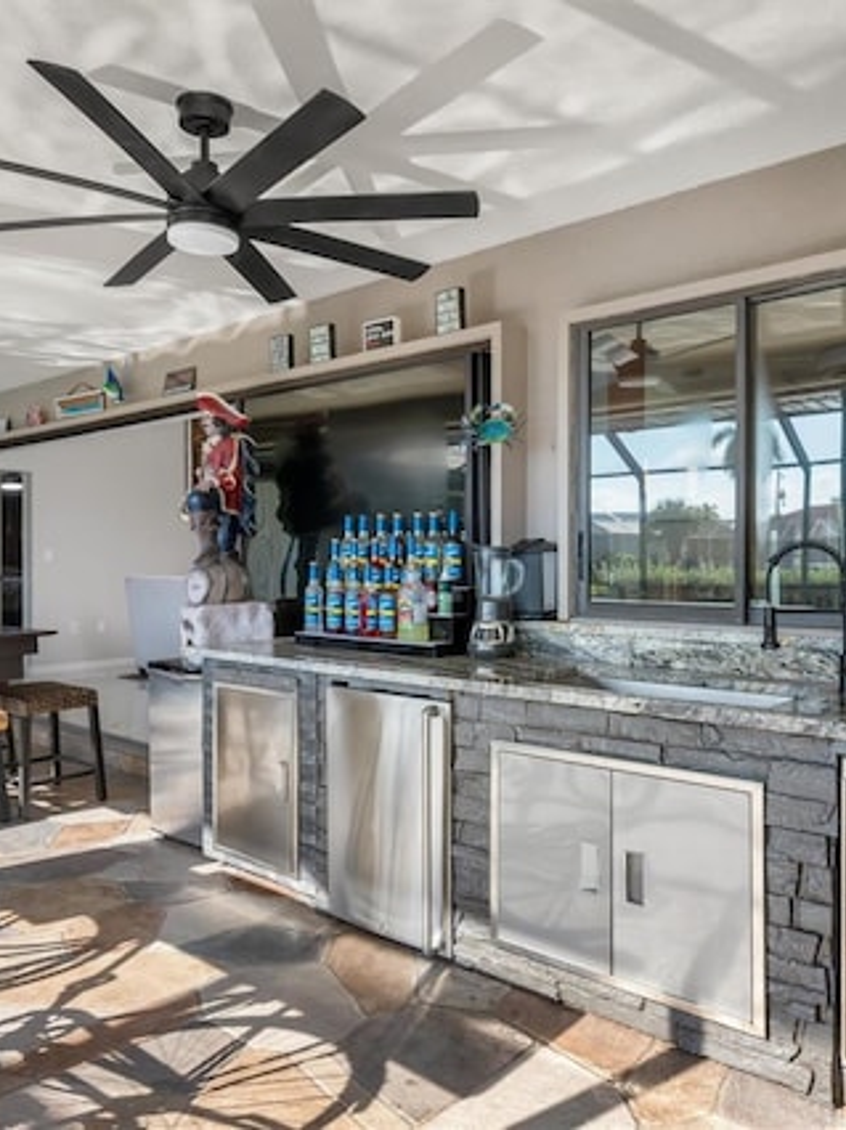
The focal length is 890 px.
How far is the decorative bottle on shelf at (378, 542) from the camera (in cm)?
337.6
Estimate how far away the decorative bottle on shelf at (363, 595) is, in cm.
336.5
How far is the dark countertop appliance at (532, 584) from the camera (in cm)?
319.7
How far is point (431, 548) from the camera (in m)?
3.205
